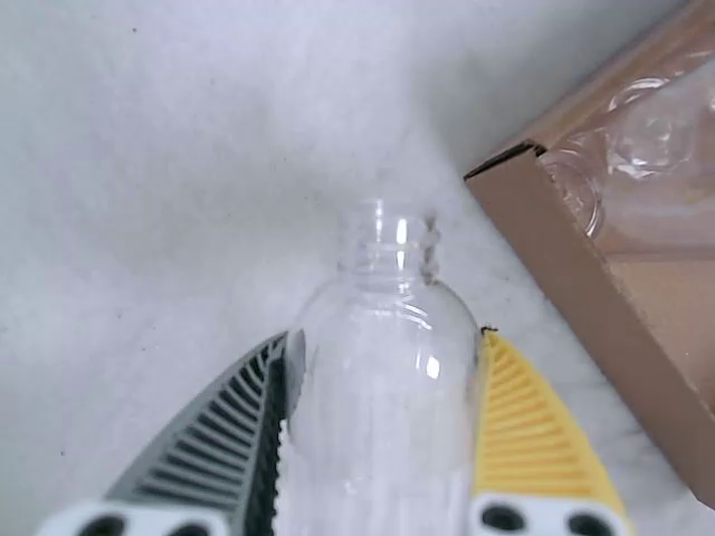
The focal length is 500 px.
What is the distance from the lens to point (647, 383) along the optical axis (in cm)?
15.0

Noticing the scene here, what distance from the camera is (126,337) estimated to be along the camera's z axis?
16.1cm

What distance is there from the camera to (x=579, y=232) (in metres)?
0.125

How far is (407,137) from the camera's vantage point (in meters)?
0.175

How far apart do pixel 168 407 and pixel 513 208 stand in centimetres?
12.4

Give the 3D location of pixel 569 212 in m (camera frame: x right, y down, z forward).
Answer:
(0.052, -0.014, 0.125)

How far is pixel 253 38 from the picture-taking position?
0.555 ft

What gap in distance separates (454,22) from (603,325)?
114 mm

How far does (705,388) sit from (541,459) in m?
0.135

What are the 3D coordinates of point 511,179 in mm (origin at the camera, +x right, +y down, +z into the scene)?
(42, -25, 137)

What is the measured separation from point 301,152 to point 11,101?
3.61 inches

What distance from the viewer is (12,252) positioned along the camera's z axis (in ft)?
0.517

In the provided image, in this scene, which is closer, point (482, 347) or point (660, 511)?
point (482, 347)

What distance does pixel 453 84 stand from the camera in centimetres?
17.8

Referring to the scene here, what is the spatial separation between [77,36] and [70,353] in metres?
0.101

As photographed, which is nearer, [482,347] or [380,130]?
[482,347]

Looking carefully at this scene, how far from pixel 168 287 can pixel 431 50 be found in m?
0.121

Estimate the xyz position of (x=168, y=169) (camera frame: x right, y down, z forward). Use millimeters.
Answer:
(-62, -33, 164)

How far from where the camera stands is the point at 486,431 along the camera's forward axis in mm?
96

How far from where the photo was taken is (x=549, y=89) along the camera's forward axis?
182 mm
